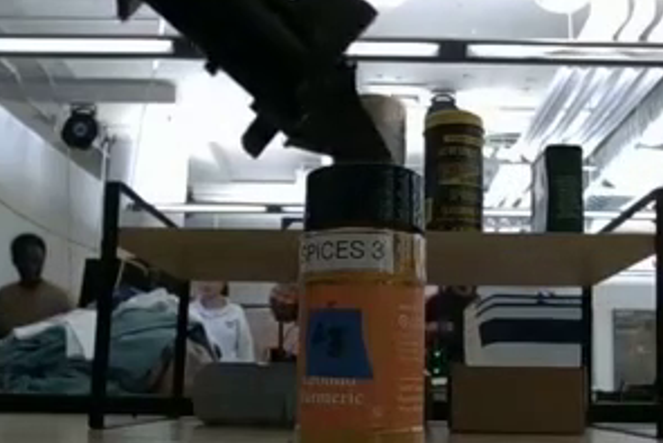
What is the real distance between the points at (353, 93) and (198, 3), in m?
0.119
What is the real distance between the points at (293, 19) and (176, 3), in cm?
7.8
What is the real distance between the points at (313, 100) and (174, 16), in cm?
10.9
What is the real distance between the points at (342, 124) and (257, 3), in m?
0.098
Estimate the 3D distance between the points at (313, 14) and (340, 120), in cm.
7.4
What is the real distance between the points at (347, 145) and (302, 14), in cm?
9.3
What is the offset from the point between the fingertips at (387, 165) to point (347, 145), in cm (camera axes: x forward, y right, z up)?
-2.6, -2.9, 0.9
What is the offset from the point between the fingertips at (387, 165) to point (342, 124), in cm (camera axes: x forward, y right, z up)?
-2.6, -3.3, 2.4
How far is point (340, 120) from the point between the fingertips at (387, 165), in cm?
5.1
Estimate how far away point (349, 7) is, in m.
0.447
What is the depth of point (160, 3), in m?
0.494
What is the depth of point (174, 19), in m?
0.500
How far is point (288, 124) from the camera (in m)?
0.543
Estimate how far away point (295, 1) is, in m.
0.507
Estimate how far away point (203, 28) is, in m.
0.494
